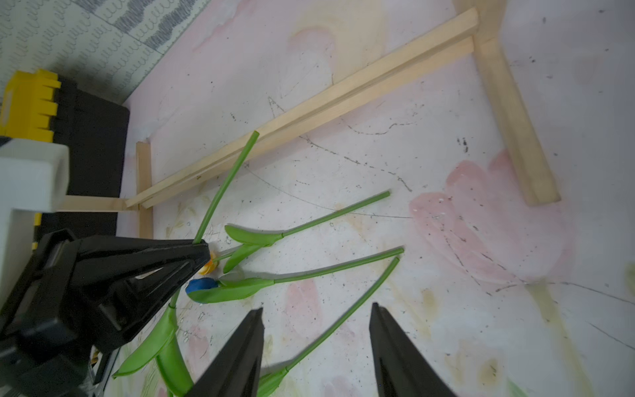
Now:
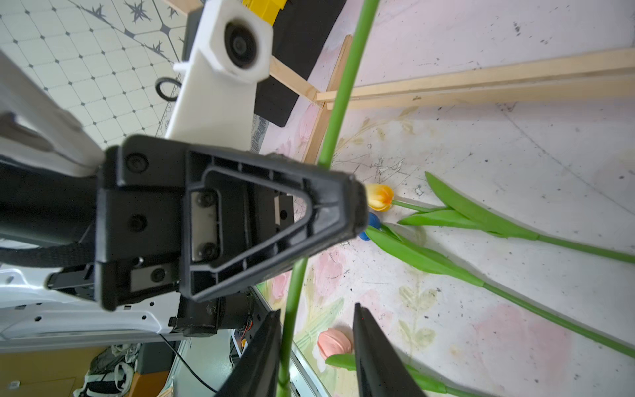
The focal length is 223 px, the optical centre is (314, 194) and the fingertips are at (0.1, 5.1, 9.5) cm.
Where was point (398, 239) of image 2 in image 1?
[225, 286]
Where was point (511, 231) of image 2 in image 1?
[272, 239]
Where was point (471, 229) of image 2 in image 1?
[258, 249]
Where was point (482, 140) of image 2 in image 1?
[244, 189]
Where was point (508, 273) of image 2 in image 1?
[283, 264]
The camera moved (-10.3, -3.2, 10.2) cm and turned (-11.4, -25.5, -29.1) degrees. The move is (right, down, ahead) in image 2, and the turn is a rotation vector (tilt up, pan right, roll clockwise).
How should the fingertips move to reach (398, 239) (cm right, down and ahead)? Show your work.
In image 1: (225, 286)
Lens distortion: small
With the camera's turn undone = (225, 286) rotated by (11.4, 25.5, 29.1) degrees = (308, 209)
Shift in x = 308 - 398 = -90 px
Pixels from centre = 308 - 314 = -6 px
Depth = (focal length · move right - pixels from centre · move ahead) / shift = (223 · (-10.3) - (-6) · 10.2) / (-90) = (-2296.9 - (-61.2)) / (-90) = -2235.7 / (-90) = 24.8 cm
Right of the camera ≈ 9.4 cm
Down from the camera ≈ 4.7 cm
From the fingertips = (right, down, depth) - fingertips = (9.4, 4.7, 24.8) - (0.1, 5.1, 9.5) = (9.3, -0.4, 15.3) cm
Would the fingertips close on that exact spot? no
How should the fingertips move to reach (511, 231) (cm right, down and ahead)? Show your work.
In image 1: (272, 239)
Lens distortion: small
With the camera's turn undone = (272, 239) rotated by (11.4, 25.5, 29.1) degrees = (364, 195)
Shift in x = 364 - 511 = -147 px
Pixels from centre = 364 - 314 = 50 px
Depth = (focal length · move right - pixels from centre · move ahead) / shift = (223 · (-10.3) - 50 · 10.2) / (-147) = (-2296.9 - 510) / (-147) = -2806.9 / (-147) = 19.1 cm
Right of the camera ≈ 17.0 cm
Down from the camera ≈ 3.0 cm
From the fingertips = (right, down, depth) - fingertips = (17.0, 3.0, 19.1) - (0.1, 5.1, 9.5) = (16.9, -2.1, 9.6) cm
Would the fingertips close on that exact spot? no
